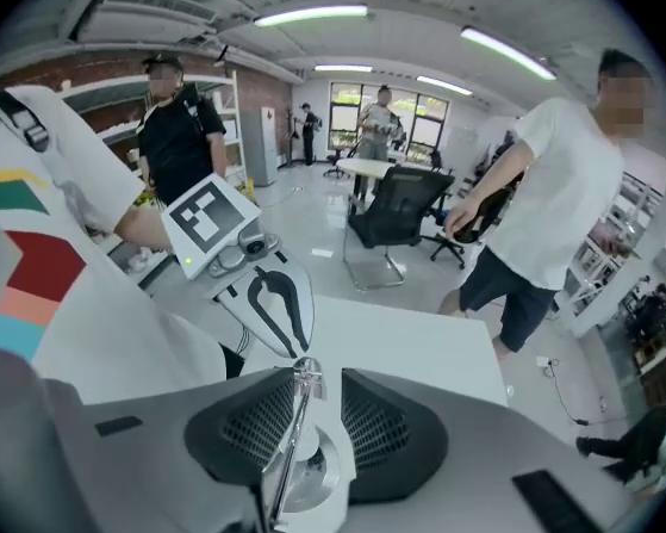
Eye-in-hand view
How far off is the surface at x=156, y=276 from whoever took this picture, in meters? 1.401 meters
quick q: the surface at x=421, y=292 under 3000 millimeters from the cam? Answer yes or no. Yes
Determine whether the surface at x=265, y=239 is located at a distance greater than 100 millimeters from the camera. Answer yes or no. Yes
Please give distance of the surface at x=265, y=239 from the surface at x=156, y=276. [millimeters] 2159 millimeters
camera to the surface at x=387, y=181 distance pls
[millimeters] 952 millimeters
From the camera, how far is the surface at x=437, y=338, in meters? 0.428 meters
